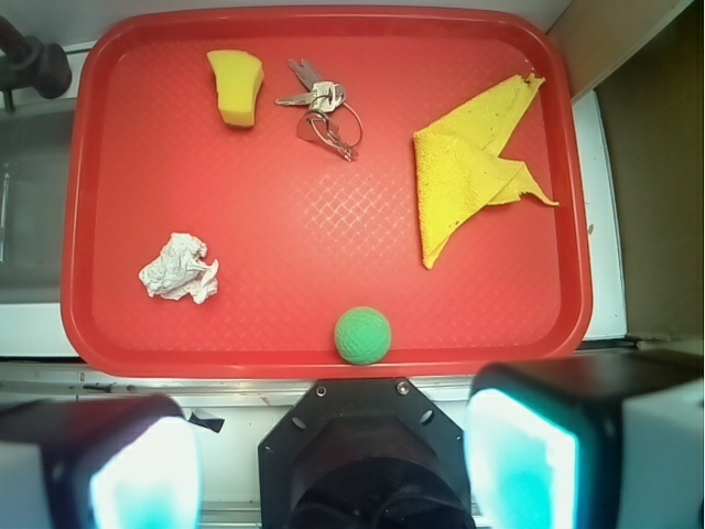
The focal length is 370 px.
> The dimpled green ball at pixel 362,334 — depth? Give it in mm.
283
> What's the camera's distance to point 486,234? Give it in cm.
32.5
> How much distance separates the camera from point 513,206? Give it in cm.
32.8
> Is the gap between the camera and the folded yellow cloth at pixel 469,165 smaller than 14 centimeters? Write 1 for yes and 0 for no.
0
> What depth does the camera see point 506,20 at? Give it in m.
0.323
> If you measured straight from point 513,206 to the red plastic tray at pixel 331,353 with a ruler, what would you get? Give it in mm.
212
